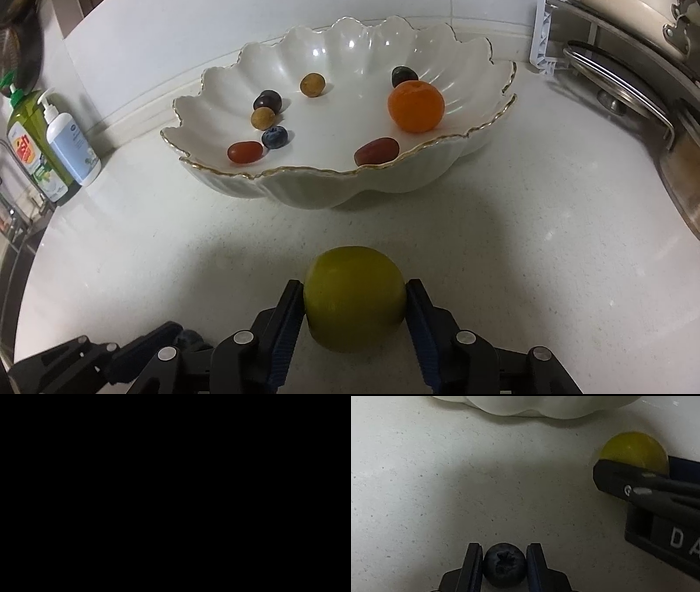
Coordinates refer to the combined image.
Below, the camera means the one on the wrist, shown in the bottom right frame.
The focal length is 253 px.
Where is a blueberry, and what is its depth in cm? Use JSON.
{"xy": [504, 565], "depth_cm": 11.5}
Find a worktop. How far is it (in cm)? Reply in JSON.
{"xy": [363, 503], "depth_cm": 14.9}
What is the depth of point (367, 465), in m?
0.17
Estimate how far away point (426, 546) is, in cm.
13.5
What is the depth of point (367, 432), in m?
0.19
